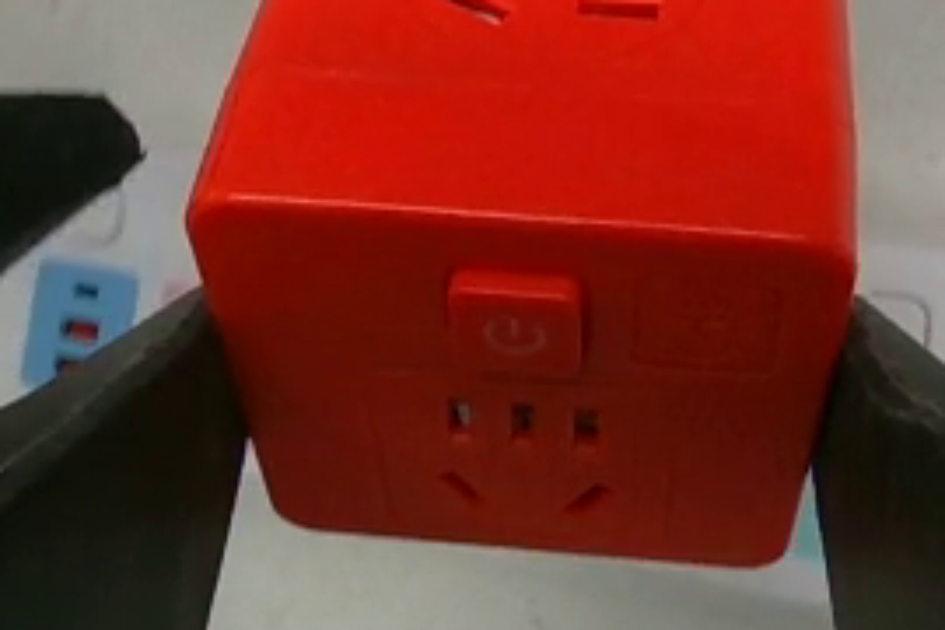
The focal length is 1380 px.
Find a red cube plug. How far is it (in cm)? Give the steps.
Pixel: (523, 204)
Edges: (203, 170), (853, 210)
Apparent size = sqrt((853 - 203)**2 + (210 - 170)**2) = 651 px
Actual size ~ 5.7 cm
Depth = focal length * actual size / apparent size = 1380 * 5.7 / 651 = 12.1 cm
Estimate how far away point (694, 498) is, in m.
0.141
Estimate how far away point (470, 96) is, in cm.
12.5
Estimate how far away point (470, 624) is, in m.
0.342
